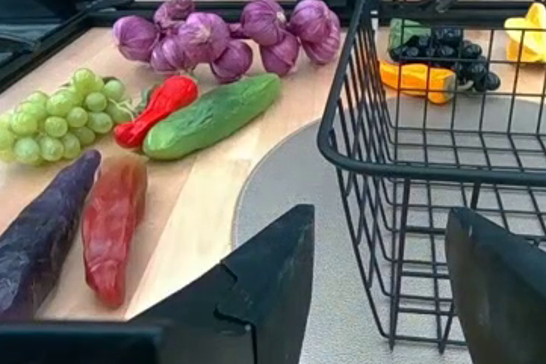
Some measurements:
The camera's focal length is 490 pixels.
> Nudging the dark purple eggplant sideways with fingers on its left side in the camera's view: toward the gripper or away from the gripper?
toward the gripper
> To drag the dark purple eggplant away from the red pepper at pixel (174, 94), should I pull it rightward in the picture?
no
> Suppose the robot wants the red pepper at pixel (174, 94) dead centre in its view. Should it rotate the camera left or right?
left
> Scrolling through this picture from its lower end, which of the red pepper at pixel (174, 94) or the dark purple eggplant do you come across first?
the dark purple eggplant
